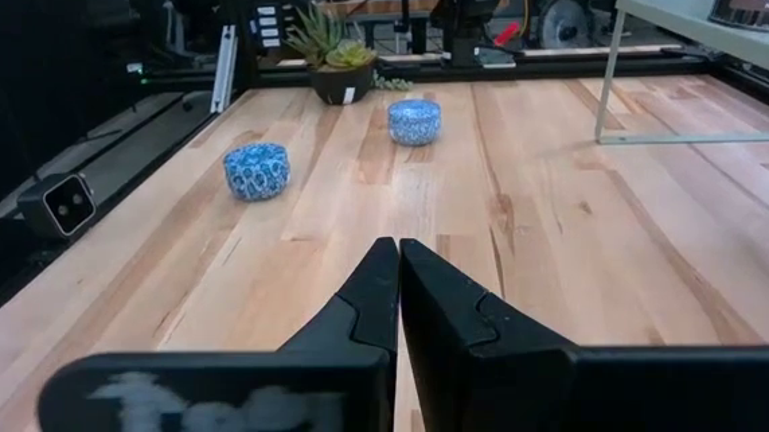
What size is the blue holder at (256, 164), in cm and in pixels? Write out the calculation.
True size ≈ 5.8 cm
Edges: (228, 179), (288, 164)
Size in the image = √((288 − 228)² + (179 − 164)²) = 62 px
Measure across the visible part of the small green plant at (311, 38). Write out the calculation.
True size ≈ 6.6 cm
Edges: (302, 53), (326, 16)
Size in the image = √((326 − 302)² + (53 − 16)²) = 44 px
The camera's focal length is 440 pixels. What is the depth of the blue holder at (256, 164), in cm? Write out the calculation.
Distance = focal length × true size ÷ size in the image = 440 × 5.8 ÷ 62 = 41.2 cm
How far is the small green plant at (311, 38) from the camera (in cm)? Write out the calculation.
Distance = focal length × true size ÷ size in the image = 440 × 6.6 ÷ 44 = 66.0 cm
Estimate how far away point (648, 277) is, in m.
0.296
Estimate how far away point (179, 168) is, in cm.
50.1
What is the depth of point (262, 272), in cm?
33.1
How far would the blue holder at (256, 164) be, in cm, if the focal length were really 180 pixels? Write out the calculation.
Distance = focal length × true size ÷ size in the image = 180 × 5.8 ÷ 62 = 16.8 cm
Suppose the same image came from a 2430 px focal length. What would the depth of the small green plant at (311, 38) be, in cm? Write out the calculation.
Distance = focal length × true size ÷ size in the image = 2430 × 6.6 ÷ 44 = 364.5 cm
